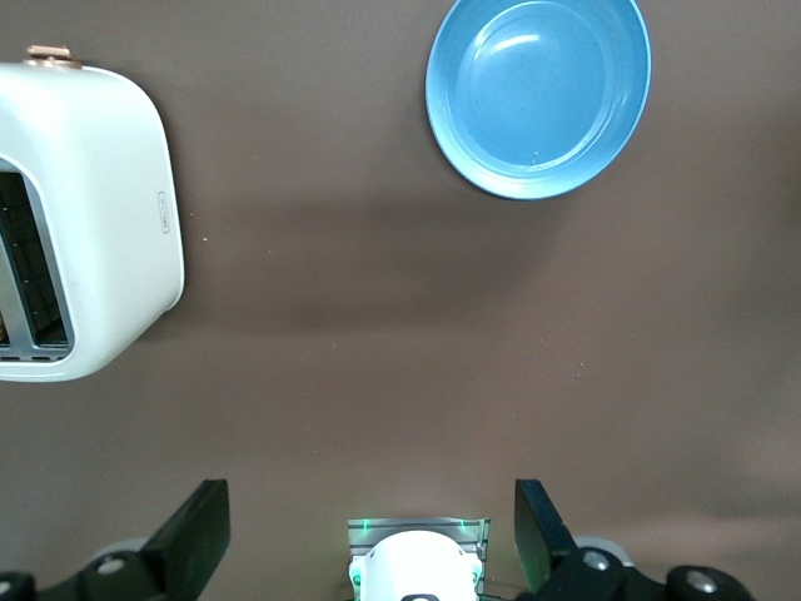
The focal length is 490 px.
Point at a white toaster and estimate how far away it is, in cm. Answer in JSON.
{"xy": [90, 232], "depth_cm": 33.3}
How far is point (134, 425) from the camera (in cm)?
58.1
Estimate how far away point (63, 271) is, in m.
0.329
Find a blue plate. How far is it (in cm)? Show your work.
Location: (538, 84)
Edges: (427, 100), (645, 100)
Apparent span = 645 - 427 = 218 px
Real span ≈ 19.5 cm
Depth = focal length · real span / apparent span = 490 · 19.5 / 218 = 43.8 cm
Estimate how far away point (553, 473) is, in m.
0.637
